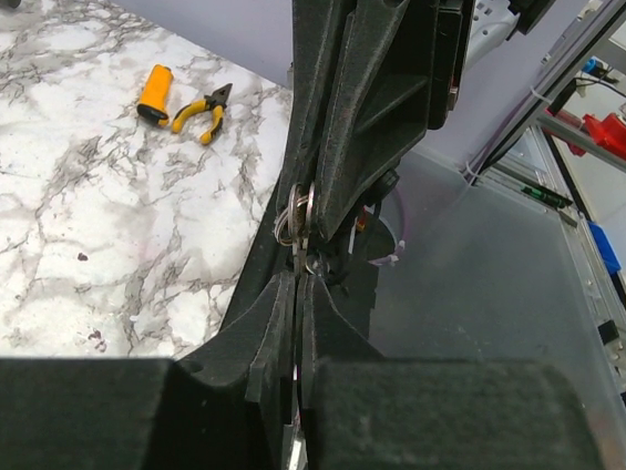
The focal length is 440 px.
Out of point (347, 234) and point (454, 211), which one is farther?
point (454, 211)

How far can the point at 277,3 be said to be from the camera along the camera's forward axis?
67.2 cm

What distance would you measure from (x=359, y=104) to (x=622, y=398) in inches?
25.87

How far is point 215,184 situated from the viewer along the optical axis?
0.525 m

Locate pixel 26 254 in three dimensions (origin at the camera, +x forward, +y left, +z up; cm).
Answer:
(37.7, 24.9, -1.7)

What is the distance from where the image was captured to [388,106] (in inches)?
6.32

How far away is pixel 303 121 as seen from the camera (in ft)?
0.470

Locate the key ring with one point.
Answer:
(297, 220)

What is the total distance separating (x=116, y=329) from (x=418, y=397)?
1.265ft

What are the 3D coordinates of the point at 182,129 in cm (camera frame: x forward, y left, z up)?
(56.1, 16.9, 13.7)

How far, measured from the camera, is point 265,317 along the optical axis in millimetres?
101

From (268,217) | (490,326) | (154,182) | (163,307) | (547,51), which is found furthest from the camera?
(547,51)

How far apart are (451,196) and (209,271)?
0.454 meters

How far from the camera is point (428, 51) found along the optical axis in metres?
0.163

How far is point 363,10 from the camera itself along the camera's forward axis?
0.137 meters

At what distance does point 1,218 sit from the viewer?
0.388m

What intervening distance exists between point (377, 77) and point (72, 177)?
0.394 m

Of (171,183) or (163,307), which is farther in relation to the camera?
(171,183)
